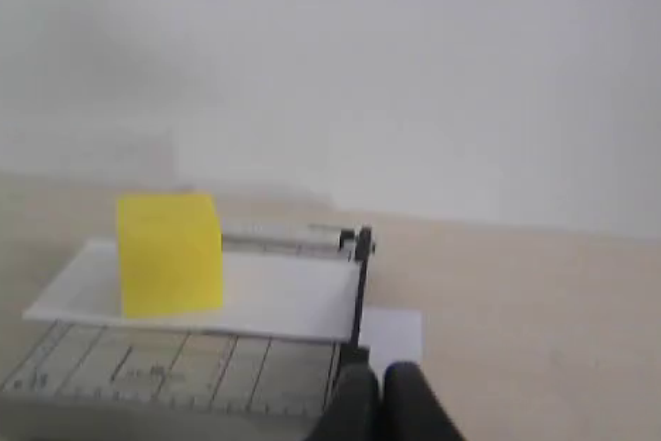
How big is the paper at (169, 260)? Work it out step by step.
True size ≈ 8.4 cm
Edge pixels: (166, 193), (173, 314)
Size in the image = √((173 − 166)² + (314 − 193)²) = 121 px
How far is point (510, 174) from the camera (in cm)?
67.9
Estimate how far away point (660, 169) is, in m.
0.665
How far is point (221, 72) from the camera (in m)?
0.654
